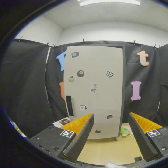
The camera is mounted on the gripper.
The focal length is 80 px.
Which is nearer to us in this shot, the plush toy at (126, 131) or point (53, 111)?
Going with the plush toy at (126, 131).
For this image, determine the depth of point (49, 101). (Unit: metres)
About 1.191 m from the camera.
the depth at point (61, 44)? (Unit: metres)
I'd say 1.198 m.
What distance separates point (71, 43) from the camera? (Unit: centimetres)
Approximately 112.9 cm.
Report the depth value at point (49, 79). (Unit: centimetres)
It's roughly 118.4 cm from the lens.
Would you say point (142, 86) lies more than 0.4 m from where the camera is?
Yes
